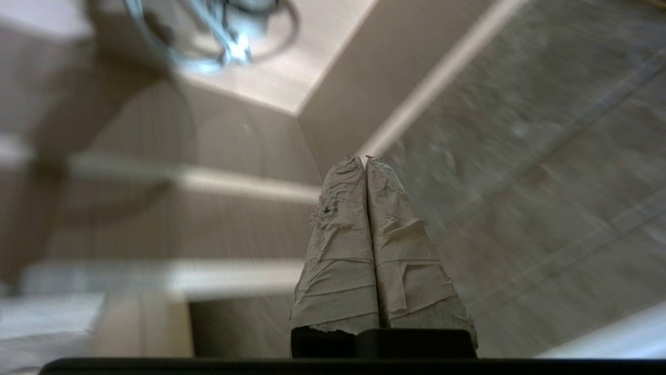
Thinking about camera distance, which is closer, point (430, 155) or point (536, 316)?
point (536, 316)

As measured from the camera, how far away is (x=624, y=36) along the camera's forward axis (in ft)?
0.899

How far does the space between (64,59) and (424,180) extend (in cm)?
36.9

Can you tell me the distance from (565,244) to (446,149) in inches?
6.16

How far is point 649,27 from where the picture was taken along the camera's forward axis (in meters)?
0.262

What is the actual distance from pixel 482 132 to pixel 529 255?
0.136 m

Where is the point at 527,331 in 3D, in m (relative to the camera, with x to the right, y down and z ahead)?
(0.176, 0.128, 0.302)

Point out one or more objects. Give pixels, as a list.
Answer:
- blurred cord (229, 41)

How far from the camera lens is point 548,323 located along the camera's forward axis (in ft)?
0.954

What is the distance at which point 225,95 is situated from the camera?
1.157ft

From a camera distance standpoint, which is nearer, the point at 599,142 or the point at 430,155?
the point at 599,142

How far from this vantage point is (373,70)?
0.312 m

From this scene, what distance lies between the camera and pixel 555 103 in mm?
308

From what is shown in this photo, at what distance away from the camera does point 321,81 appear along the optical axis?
14.84 inches

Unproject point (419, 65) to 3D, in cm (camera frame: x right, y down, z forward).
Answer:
(6.9, -10.0, 27.0)

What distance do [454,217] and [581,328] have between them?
148mm

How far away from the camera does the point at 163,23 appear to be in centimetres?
28.3
